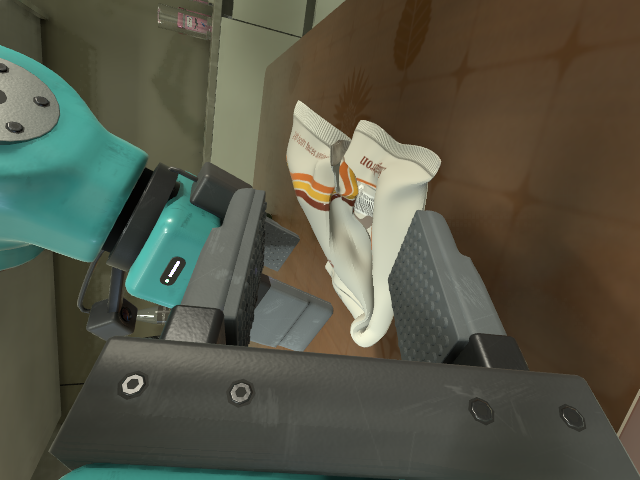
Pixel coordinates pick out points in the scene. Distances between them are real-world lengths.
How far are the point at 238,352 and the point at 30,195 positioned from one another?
0.157 meters

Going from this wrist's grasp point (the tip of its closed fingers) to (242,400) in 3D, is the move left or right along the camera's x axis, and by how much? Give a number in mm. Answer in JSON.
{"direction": "left", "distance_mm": 18}

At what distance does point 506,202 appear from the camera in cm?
14.6

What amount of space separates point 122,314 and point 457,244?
238mm

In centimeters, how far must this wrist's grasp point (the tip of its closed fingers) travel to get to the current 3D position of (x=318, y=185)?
7.2

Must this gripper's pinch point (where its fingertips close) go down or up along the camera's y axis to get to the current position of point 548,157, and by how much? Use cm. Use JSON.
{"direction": "up", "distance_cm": 3.1}

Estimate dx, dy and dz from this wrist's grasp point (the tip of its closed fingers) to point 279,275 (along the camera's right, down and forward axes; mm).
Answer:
(-66, 54, 391)

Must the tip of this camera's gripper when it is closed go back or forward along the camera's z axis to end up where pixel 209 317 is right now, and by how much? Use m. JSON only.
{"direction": "back", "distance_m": 0.056}

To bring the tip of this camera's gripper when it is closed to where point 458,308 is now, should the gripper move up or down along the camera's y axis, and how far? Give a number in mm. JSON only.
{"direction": "down", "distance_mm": 18}

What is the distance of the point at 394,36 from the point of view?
0.798ft

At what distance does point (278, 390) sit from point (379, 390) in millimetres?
18

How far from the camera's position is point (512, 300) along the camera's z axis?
0.141 m

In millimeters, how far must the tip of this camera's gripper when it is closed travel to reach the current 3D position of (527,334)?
84

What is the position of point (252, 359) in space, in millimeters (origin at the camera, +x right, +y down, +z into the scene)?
(-12, 22, 64)

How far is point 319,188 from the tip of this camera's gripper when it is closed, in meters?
0.071

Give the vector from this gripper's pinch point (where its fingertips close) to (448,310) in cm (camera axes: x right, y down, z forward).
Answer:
(2.8, 1.8, -4.2)

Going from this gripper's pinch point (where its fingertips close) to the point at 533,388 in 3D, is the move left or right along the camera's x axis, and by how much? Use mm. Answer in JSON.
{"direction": "right", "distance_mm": 37}

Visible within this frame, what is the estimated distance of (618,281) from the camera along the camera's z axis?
0.106m

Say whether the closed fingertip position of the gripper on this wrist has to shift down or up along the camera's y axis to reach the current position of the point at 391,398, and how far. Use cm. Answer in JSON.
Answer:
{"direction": "down", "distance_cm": 2.9}

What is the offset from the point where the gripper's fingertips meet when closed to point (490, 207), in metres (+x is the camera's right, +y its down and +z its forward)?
(0.071, -0.014, 0.023)
